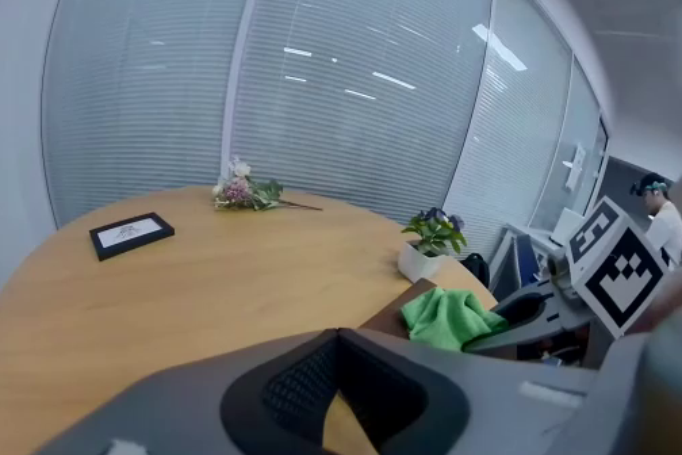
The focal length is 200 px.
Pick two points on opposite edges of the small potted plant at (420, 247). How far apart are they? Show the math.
True size ≈ 15.0 cm
Edge pixels: (398, 266), (457, 216)
Apparent size = sqrt((457 - 398)^2 + (266 - 216)^2) = 77 px
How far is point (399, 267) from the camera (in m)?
0.412
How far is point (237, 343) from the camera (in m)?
0.195
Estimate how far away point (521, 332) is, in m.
0.133
